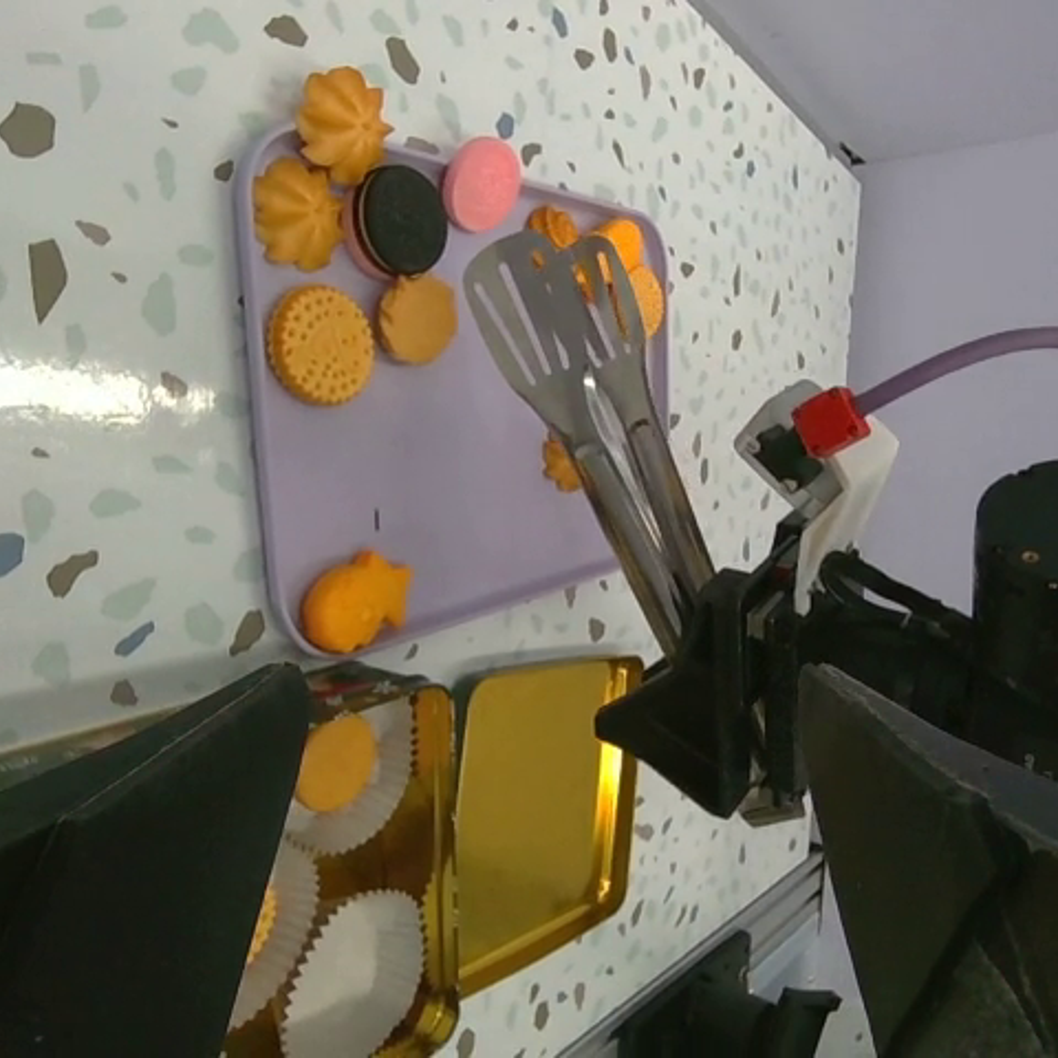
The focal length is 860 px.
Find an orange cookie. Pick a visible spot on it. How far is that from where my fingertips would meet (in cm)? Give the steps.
Where the fingertips would meet: pixel (548, 678), depth ≈ 14.8 cm
Orange cookie: pixel (320, 331), depth ≈ 34.9 cm
Ahead = object depth - fingertip depth = 34.9 - 14.8 = 20.1 cm
Right of the fingertips ≈ -10.4 cm
Down from the fingertips ≈ -10.8 cm
Distance = sqrt(ahead^2 + right^2 + down^2) = sqrt(20.1^2 + (-10.4)^2 + (-10.8)^2) = 25.1 cm
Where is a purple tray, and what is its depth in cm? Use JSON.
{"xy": [422, 472], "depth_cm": 41.4}
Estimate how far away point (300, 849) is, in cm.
34.5
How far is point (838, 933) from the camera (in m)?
0.923
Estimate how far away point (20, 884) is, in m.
0.072
